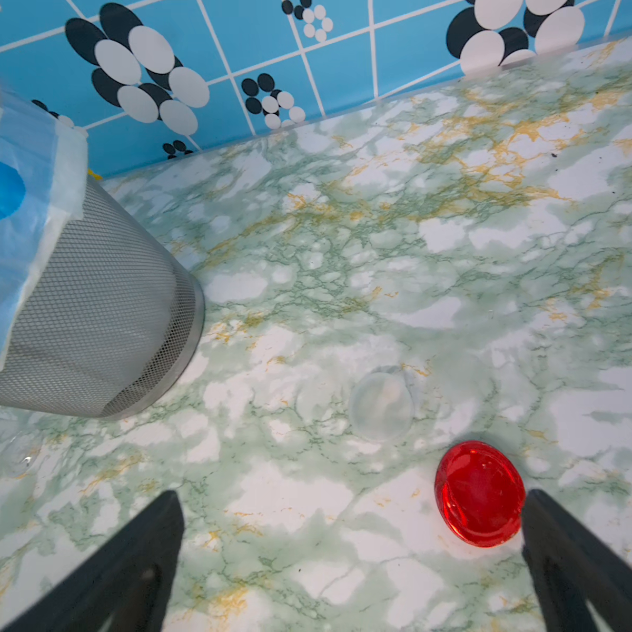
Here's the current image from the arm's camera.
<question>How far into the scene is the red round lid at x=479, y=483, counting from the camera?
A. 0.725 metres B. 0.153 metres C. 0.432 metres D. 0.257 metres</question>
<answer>D. 0.257 metres</answer>
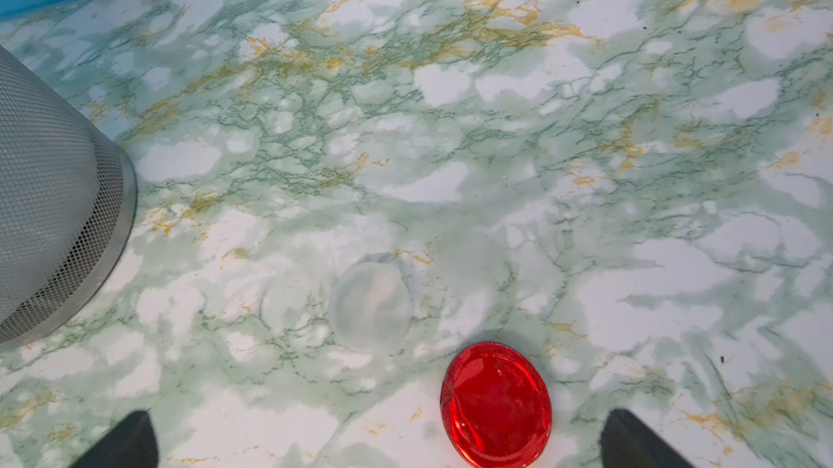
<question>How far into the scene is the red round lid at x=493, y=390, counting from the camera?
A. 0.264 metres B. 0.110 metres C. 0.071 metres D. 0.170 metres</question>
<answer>A. 0.264 metres</answer>
